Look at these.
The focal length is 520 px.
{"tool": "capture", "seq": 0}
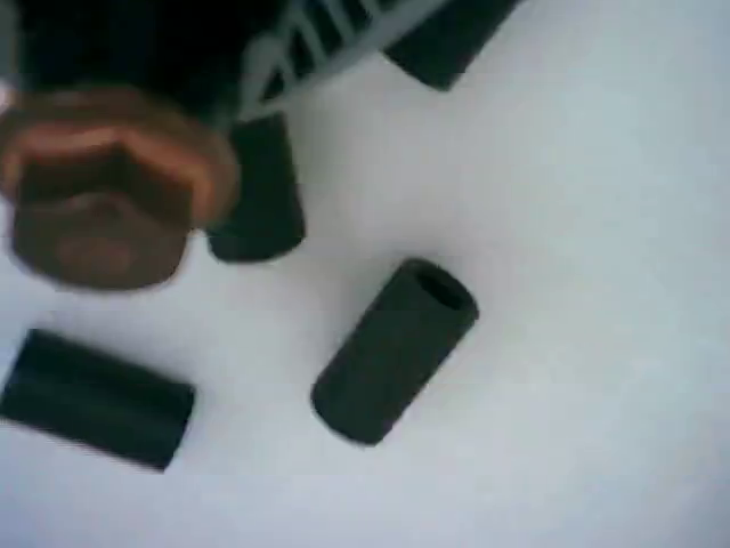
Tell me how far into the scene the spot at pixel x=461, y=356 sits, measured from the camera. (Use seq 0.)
approximately 225 mm
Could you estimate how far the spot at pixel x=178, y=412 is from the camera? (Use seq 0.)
approximately 197 mm
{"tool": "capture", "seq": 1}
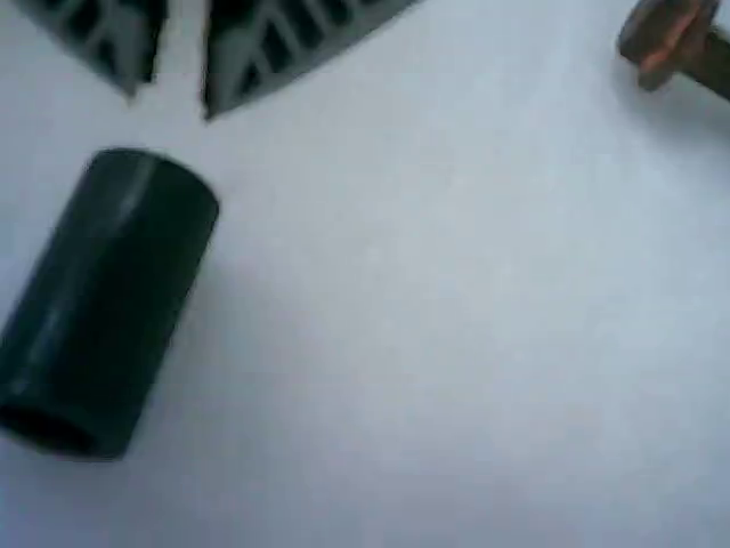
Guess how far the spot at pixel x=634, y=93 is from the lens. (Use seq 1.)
approximately 159 mm
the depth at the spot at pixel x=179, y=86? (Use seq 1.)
approximately 165 mm
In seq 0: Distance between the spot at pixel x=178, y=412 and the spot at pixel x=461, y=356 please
approximately 117 mm
